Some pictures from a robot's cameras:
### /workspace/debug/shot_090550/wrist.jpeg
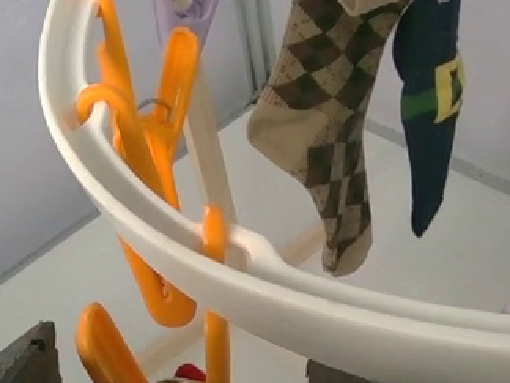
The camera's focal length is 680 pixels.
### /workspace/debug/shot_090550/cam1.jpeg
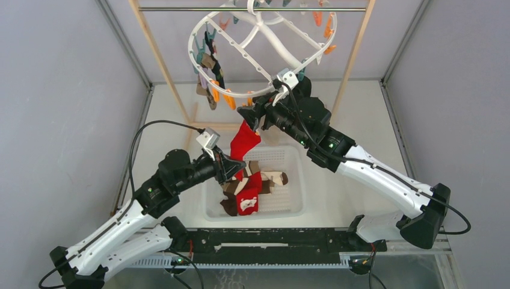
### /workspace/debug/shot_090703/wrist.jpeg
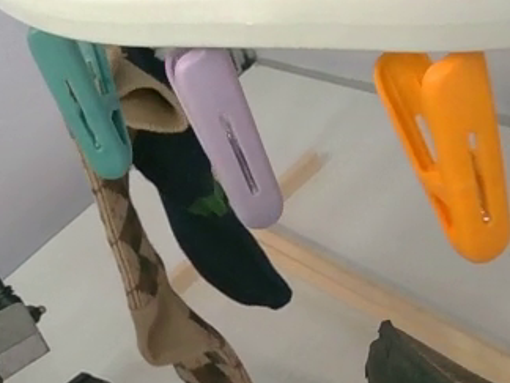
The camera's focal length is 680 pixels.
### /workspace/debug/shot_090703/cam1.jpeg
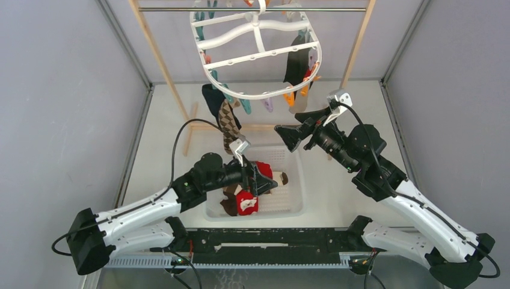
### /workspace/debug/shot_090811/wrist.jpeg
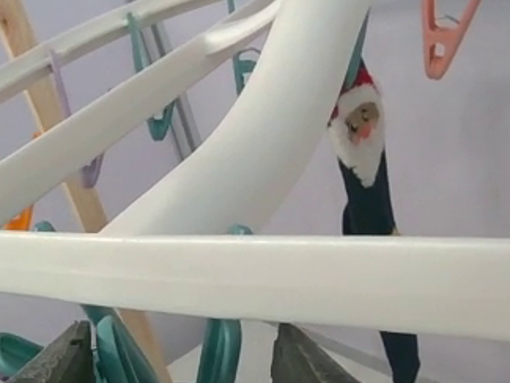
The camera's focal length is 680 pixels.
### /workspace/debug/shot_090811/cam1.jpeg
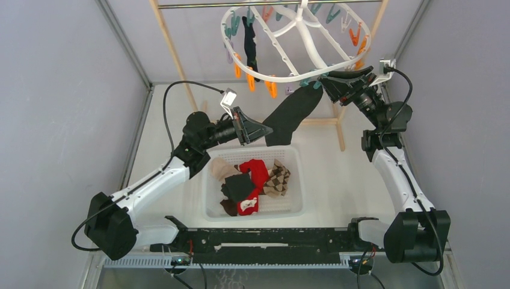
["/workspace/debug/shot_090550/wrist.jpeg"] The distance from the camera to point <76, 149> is 15 centimeters.
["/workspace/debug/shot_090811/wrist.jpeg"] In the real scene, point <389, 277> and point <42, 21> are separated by 84 centimeters, point to point.
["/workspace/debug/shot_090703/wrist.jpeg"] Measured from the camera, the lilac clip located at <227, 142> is 19 centimeters away.
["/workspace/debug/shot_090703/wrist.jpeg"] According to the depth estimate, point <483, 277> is 63 centimeters from the camera.
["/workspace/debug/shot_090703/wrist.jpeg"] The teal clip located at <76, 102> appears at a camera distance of 22 centimeters.
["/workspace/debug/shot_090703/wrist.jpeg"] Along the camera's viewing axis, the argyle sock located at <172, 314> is 34 centimeters out.
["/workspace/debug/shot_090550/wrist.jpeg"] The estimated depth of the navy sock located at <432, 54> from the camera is 38 centimeters.
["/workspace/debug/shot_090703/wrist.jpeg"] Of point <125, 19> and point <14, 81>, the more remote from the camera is point <14, 81>.
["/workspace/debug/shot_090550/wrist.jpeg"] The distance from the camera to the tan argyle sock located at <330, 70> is 37 centimeters.
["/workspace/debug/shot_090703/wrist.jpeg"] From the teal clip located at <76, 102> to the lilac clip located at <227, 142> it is 6 centimeters.
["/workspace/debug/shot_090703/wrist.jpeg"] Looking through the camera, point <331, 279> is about 64 centimeters away.
